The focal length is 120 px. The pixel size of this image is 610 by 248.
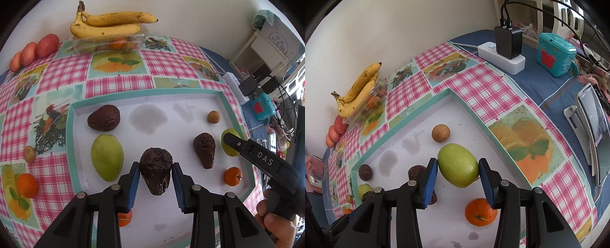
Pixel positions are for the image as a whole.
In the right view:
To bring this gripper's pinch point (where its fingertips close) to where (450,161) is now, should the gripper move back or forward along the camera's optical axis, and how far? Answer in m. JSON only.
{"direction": "back", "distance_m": 0.020}

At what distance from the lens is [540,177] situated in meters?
0.12

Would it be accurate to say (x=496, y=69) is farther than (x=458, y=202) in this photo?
Yes

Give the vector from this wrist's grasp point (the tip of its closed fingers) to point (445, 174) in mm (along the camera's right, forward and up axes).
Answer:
(-12, -18, -8)

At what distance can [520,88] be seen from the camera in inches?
6.89

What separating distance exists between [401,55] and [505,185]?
0.45 m

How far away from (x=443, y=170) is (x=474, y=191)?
5.4 cm

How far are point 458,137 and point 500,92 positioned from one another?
106 mm

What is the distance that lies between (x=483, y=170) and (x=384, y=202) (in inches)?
3.25

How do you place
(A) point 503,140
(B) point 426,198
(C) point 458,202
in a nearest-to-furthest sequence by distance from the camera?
(B) point 426,198
(C) point 458,202
(A) point 503,140

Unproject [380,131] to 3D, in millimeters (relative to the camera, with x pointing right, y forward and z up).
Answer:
(-170, 220, -1)

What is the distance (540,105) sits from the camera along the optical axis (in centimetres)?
15.4

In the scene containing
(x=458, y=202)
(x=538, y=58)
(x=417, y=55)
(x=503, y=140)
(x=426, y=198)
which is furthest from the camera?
(x=417, y=55)

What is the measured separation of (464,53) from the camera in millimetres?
270

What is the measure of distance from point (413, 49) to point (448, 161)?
406 millimetres

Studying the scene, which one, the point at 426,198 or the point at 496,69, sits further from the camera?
the point at 496,69

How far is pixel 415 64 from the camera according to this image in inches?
12.29

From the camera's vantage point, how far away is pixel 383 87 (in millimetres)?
273

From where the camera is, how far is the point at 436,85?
22.1 cm

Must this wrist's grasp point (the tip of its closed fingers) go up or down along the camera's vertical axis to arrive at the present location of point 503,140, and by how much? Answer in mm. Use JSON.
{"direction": "up", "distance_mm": 24}

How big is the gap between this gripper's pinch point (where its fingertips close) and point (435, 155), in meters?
0.05

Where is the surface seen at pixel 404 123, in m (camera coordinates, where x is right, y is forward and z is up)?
(-0.088, 0.182, 0.013)

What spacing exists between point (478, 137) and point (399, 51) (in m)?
0.39

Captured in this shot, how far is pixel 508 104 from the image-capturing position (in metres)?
0.17

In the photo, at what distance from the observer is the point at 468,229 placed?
11.1 centimetres

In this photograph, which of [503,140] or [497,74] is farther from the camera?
[497,74]

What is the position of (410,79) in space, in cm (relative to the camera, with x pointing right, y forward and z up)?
(-12.7, 28.0, 14.1)
